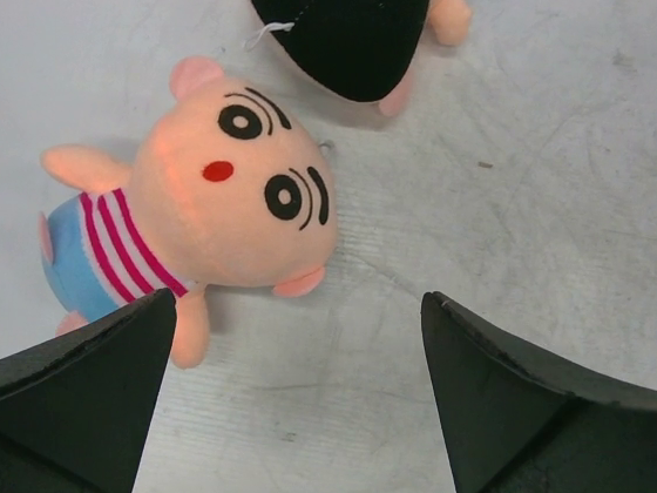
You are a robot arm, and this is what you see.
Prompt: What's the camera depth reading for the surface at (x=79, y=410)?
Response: Around 9.0 cm.

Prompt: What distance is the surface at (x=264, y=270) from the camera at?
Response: Around 23.3 cm.

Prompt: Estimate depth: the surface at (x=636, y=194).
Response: Around 33.4 cm.

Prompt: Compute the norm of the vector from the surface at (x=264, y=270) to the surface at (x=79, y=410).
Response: Around 14.6 cm.

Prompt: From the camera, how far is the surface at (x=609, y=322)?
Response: Around 32.7 cm.

